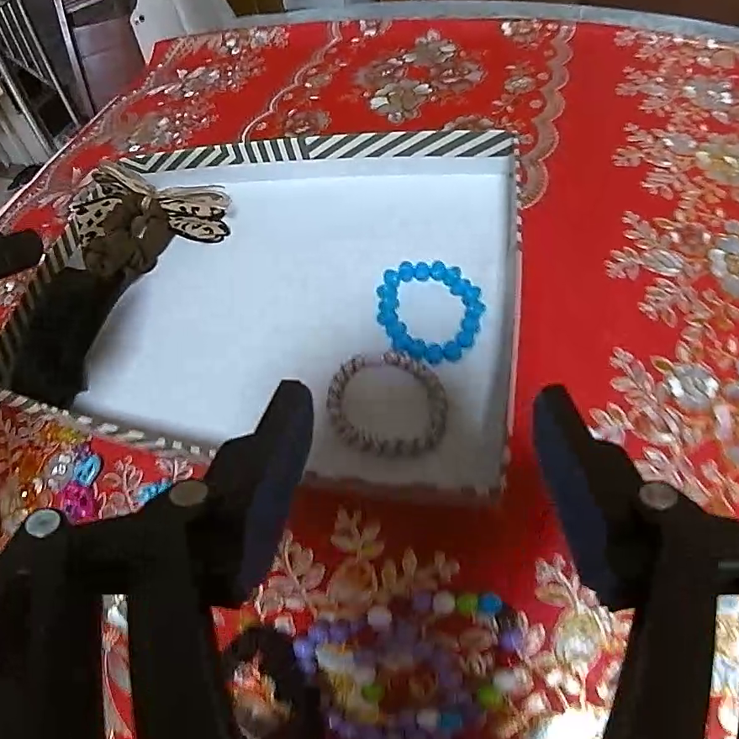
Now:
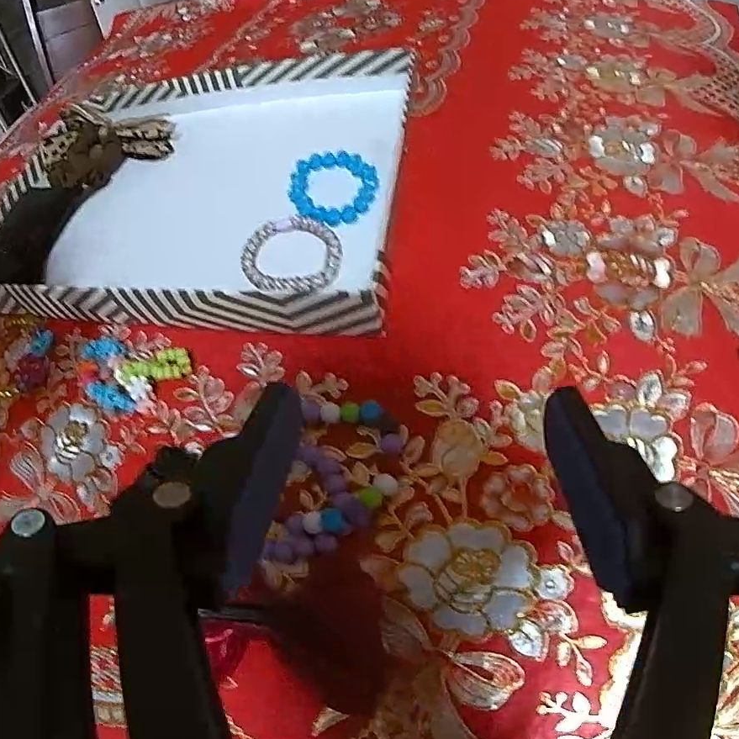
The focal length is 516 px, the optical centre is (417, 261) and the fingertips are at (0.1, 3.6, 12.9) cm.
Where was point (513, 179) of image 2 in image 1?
[634, 307]
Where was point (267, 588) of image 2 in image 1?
out of view
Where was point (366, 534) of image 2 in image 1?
[483, 726]
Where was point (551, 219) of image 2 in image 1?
[678, 361]
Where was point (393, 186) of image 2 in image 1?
[502, 316]
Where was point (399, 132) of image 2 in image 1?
[503, 238]
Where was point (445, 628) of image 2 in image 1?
out of view
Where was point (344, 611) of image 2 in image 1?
out of view
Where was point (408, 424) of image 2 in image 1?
[528, 612]
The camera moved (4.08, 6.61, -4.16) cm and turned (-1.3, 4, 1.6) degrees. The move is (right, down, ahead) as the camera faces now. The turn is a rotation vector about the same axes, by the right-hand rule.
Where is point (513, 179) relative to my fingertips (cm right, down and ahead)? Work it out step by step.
Same point in image 1: (634, 307)
Lens distortion: small
Without the rotation = (634, 307) rotated by (1.3, -4, -1.6) degrees = (593, 289)
Parallax in y = 289 - 179 = 110 px
Pixels from centre = 289 - 261 = 28 px
Depth = (focal length × move down - pixels from centre × move ahead) / parallax = (516 × 6.61 - 28 × (-4.16)) / 110 = (3410.76 - (-116.48)) / 110 = 3527.24 / 110 = 32.1 cm
Right of the camera ≈ 6.1 cm
Down from the camera ≈ -5.2 cm
Offset = (right, down, depth) - fingertips = (6.1, -5.2, 32.1) - (0.1, 3.6, 12.9) = (6.0, -8.8, 19.2) cm
Between the fingers? no
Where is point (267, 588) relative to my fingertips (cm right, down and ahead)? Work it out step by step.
Same point in image 1: out of view, so can't triangulate
Depth ≈ 17.2 cm
Right of the camera ≈ -6.1 cm
Down from the camera ≈ 13.2 cm
Offset = (right, down, depth) - fingertips = (-6.1, 13.2, 17.2) - (0.1, 3.6, 12.9) = (-6.2, 9.6, 4.3) cm
Between the fingers? no
